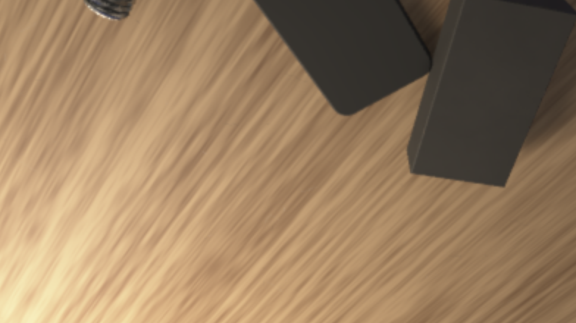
1. What's the z-distance of the box @ (487, 81) from the camera?
Its depth is about 31.7 cm.
2. What's the distance from my viewpoint to the point at (102, 276)?
It's about 48.0 cm away.
3. Find the distance between the point at (562, 126) and the camera.
About 36.3 cm.
